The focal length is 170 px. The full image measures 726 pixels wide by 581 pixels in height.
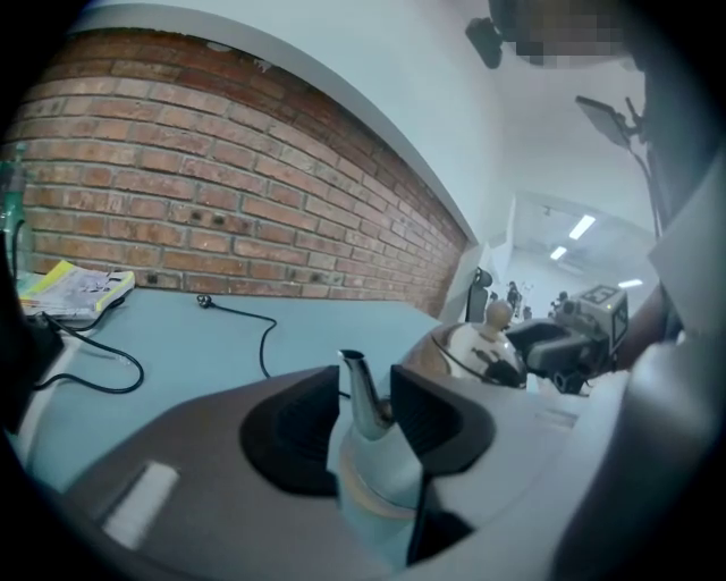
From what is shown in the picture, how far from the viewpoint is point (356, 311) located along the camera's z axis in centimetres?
64.7

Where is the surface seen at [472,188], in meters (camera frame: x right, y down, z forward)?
(0.708, -0.642, 0.920)

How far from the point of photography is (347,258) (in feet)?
2.155

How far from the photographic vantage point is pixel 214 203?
0.315m

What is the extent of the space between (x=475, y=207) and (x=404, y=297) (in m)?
0.853

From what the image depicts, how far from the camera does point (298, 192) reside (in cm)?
44.7

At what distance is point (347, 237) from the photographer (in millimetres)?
623

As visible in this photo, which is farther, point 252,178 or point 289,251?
point 289,251

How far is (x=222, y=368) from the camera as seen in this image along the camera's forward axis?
0.211 meters

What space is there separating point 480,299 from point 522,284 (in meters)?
4.755

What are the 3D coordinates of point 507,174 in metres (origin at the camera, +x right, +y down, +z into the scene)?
(1.475, -1.162, 1.254)

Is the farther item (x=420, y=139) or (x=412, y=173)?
(x=412, y=173)

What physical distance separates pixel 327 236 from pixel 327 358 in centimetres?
39.6

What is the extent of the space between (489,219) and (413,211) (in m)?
1.143

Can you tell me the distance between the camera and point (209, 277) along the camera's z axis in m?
0.365

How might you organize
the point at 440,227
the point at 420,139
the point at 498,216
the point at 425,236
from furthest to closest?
the point at 498,216 → the point at 440,227 → the point at 425,236 → the point at 420,139

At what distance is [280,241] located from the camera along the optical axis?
1.537 ft

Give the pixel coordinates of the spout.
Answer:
(361, 390)
